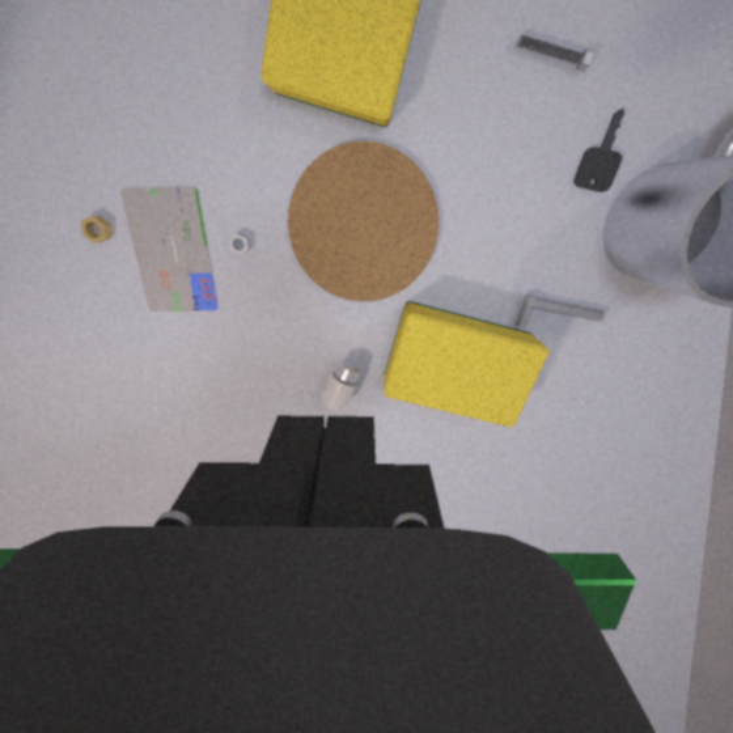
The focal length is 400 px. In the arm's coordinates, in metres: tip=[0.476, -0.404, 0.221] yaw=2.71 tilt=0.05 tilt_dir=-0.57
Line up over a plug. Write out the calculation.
Plug: pixel (342, 385)
Spot straight below the gripper: (362, 286)
Error right in the image ~ -0.013 m
Error up in the image ~ -0.071 m
Image right, in the arm's axes = (cos(yaw), sin(yaw)) = (cos(2.71), sin(2.71)) = (-0.908, 0.418)
Image up, in the arm's axes = (-sin(yaw), cos(yaw)) = (-0.418, -0.908)
Move = error right * image right + error up * image up = -0.013 * (-0.908, 0.418) + (-0.071) * (-0.418, -0.908) = (0.041, 0.059) m
New position = tip + move = (0.476, -0.404) + (0.041, 0.059) = (0.517, -0.345) m
Distance to move = sqrt(0.041**2 + 0.059**2) = 0.072 m
Lined up to begin with (within 0.02 m)? 0.072 >= 0.02, so no
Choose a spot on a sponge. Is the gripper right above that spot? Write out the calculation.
Sponge: pixel (462, 364)
Spot straight below the gripper: (362, 286)
Error right in the image ~ 0.071 m
Error up in the image ~ -0.044 m
Image right, in the arm's axes = (cos(yaw), sin(yaw)) = (cos(2.71), sin(2.71)) = (-0.908, 0.418)
Image up, in the arm's axes = (-sin(yaw), cos(yaw)) = (-0.418, -0.908)
Move = error right * image right + error up * image up = 0.071 * (-0.908, 0.418) + (-0.044) * (-0.418, -0.908) = (-0.046, 0.070) m
New position = tip + move = (0.476, -0.404) + (-0.046, 0.070) = (0.430, -0.334) m
Distance to move = sqrt((-0.046)**2 + 0.070**2) = 0.084 m
Lined up (within 0.02 m)? 0.084 >= 0.02, so no
